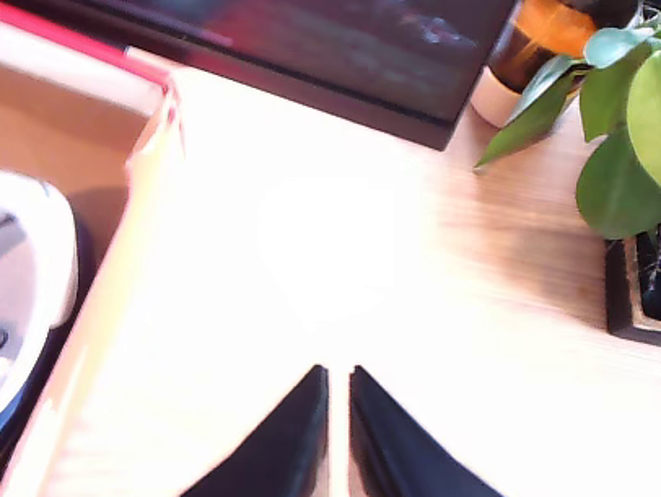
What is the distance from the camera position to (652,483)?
384 millimetres

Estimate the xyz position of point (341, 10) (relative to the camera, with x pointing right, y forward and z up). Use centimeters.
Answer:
(0.4, 25.9, 8.4)

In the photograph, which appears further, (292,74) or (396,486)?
(292,74)

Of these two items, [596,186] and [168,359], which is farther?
[168,359]

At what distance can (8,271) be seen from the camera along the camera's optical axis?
35.0 cm

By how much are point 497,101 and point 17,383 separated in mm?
282

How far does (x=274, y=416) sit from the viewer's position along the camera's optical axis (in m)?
0.109

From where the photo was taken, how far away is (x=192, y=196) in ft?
1.342

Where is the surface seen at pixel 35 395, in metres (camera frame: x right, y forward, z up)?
(-0.122, 0.308, -0.060)

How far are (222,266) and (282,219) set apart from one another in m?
0.042

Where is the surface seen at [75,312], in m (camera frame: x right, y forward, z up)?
(-0.115, 0.336, -0.029)

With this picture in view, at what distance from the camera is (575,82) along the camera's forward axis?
36.8 centimetres

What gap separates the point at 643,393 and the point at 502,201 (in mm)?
127

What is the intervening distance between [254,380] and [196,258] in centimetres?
7.3

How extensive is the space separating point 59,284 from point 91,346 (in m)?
0.038

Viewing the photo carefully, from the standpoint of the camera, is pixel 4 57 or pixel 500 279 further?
pixel 500 279

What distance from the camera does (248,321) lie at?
390 millimetres

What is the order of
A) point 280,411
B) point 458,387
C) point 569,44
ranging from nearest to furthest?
point 280,411 → point 569,44 → point 458,387

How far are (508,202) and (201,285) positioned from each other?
18.0cm

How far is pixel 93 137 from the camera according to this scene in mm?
392

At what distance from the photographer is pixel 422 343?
39.6 cm

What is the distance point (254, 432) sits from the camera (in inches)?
4.09

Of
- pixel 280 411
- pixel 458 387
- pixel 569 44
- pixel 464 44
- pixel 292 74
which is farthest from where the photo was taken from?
pixel 458 387
